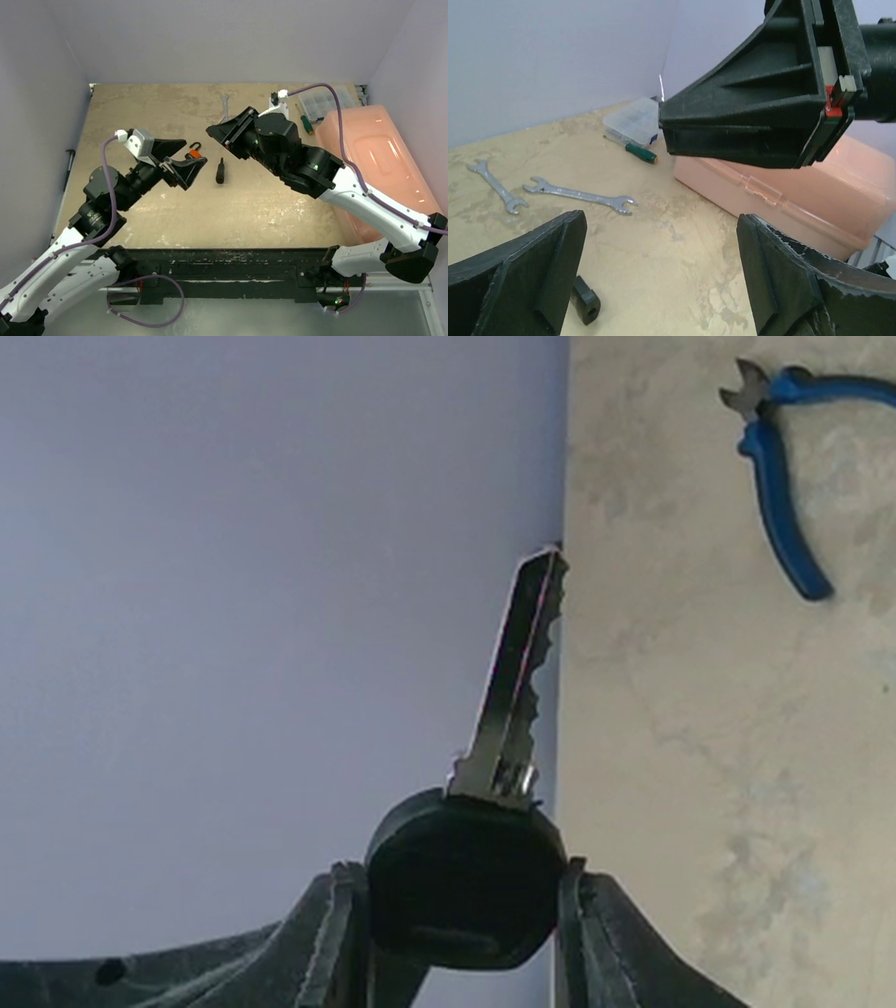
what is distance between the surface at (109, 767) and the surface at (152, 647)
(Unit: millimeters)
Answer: 78mm
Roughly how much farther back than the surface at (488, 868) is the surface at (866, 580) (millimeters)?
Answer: 415mm
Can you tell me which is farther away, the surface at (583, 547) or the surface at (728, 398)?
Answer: the surface at (583, 547)
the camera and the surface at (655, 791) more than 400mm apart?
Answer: yes
